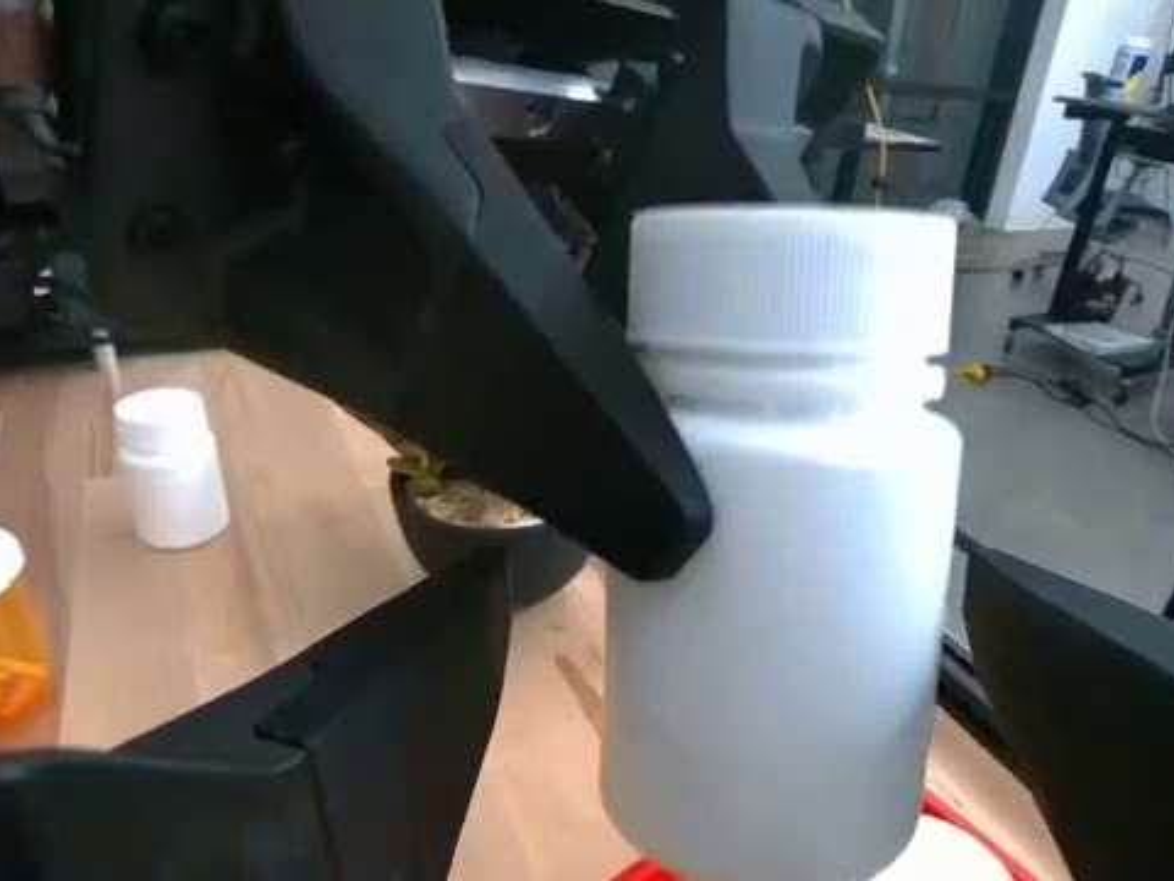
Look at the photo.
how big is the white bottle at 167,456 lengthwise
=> That's around 7.7 centimeters.
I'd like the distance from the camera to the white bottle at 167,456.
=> Close to 36.3 centimeters.
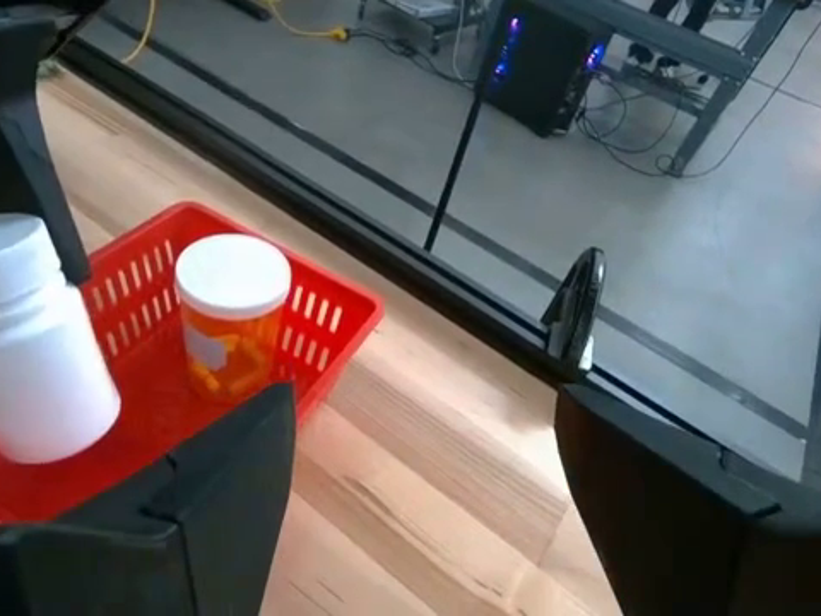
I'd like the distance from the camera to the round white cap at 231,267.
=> Close to 22.0 centimeters.
